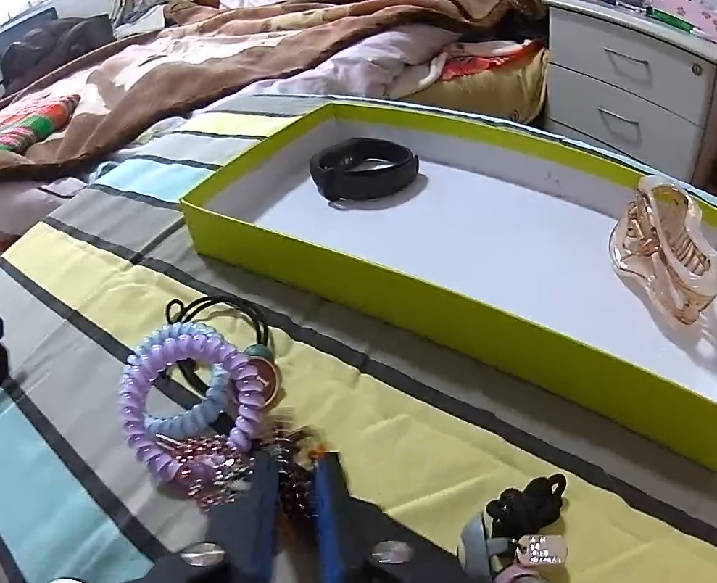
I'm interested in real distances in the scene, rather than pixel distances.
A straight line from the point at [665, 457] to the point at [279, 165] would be 26.1 centimeters long.
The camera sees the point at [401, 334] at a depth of 18.3 centimeters.
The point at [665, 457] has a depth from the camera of 13.3 centimeters.
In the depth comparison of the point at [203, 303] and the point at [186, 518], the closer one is the point at [186, 518].
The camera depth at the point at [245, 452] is 14.3 centimeters.
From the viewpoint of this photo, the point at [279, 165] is 27.6 centimeters away.
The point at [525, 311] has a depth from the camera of 18.8 centimeters.
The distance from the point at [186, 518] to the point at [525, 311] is 15.9 centimeters.
